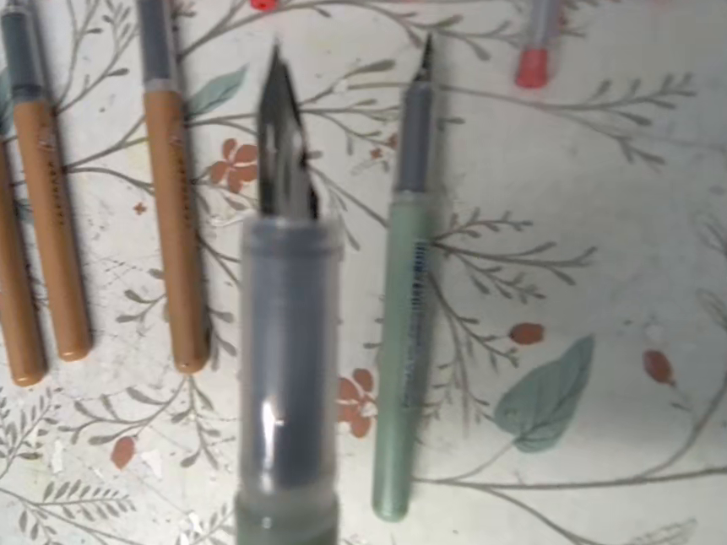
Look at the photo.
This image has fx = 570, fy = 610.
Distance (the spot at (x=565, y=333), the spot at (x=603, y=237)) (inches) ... 1
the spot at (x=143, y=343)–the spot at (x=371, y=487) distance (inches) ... 3
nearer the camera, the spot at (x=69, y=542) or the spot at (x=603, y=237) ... spot at (x=603, y=237)
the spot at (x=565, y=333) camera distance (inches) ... 6
